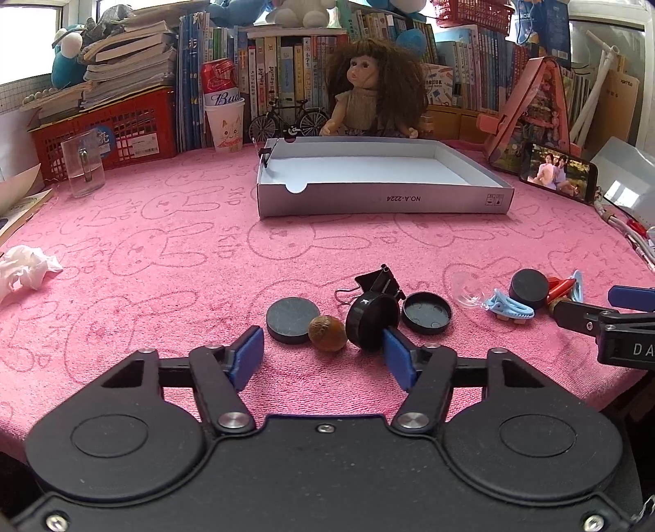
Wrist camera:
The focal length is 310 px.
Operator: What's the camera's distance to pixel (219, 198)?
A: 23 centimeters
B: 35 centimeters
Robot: B: 35 centimeters
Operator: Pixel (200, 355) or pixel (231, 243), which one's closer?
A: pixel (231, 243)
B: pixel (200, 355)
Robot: B: pixel (200, 355)
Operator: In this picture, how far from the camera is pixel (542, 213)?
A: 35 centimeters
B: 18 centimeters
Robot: A: 35 centimeters
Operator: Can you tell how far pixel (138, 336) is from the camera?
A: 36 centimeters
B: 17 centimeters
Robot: B: 17 centimeters
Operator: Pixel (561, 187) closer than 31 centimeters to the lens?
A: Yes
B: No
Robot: B: No
